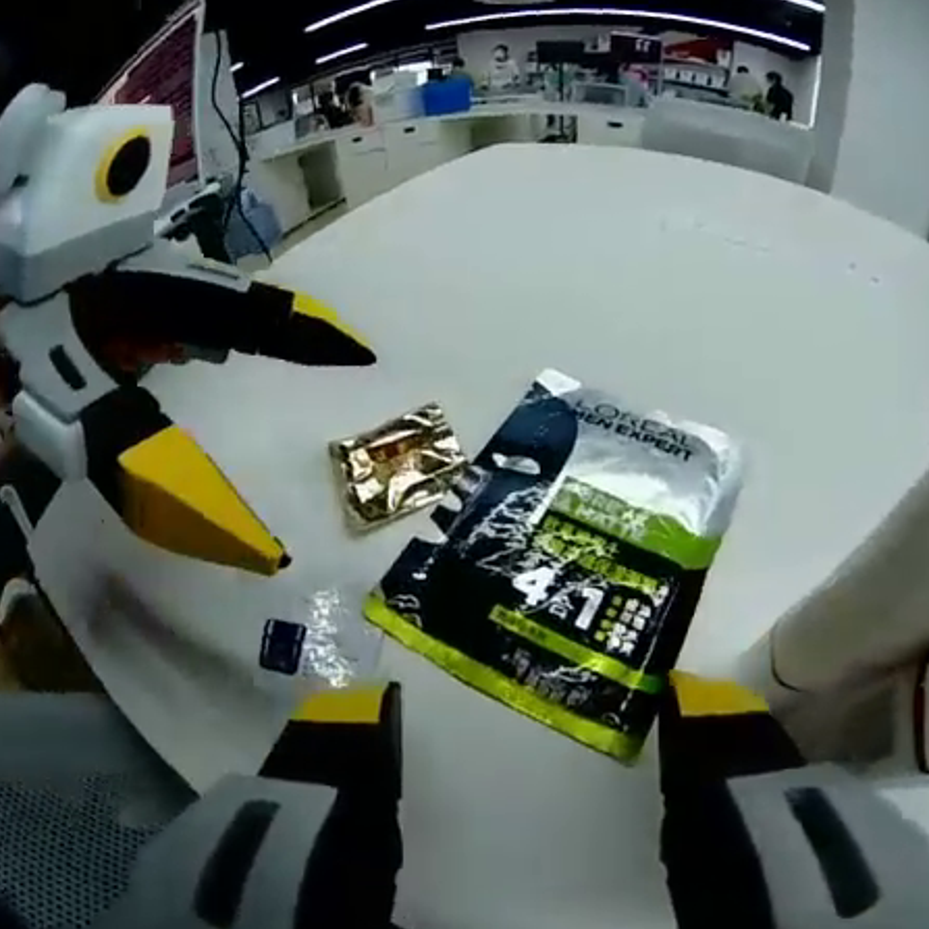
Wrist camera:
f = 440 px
I need the width of the gold sachet. Measure in cm. Reply in plain English.
=> Approximately 6.3 centimeters.
What's the camera depth reading for the gold sachet? Measure in cm. Reply in plain English.
=> 20.8 centimeters, roughly.
